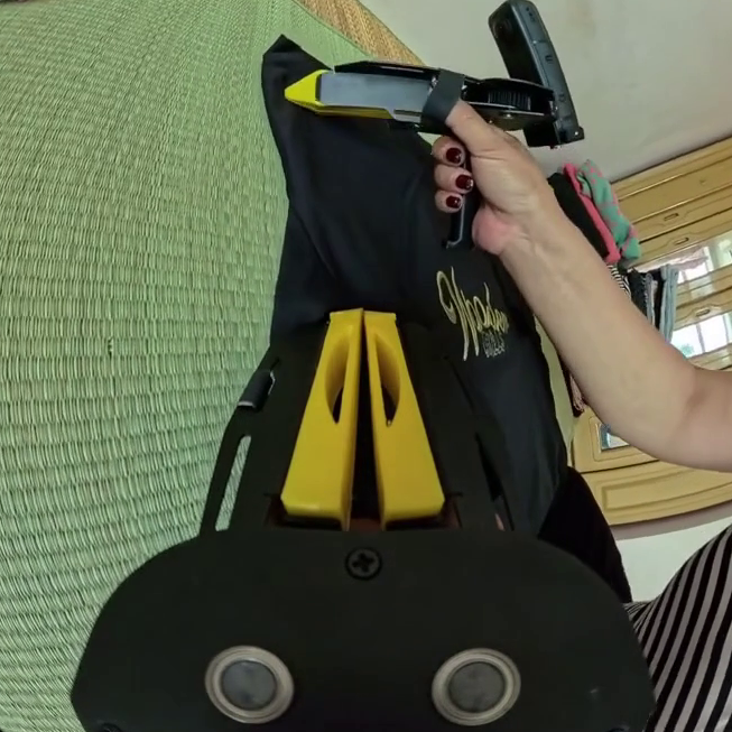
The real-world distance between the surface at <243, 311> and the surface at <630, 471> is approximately 2004 millimetres.
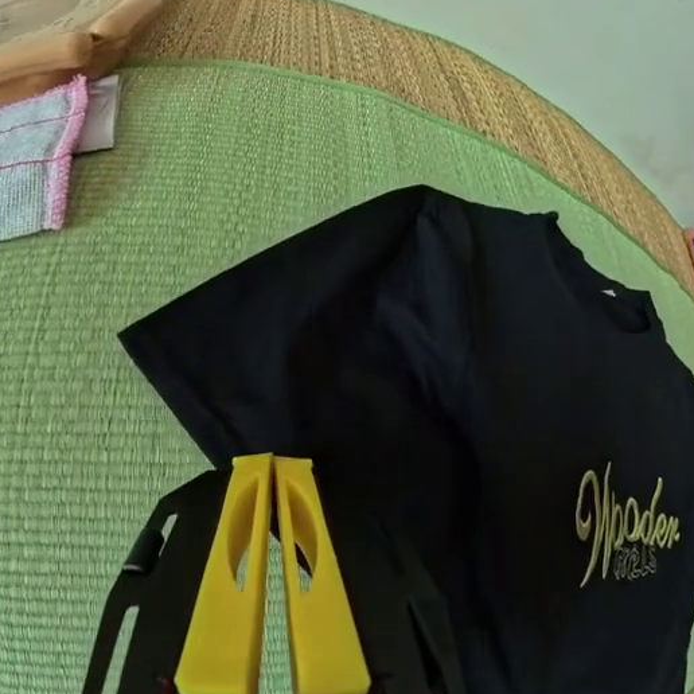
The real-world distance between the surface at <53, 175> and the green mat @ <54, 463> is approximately 183 millimetres.
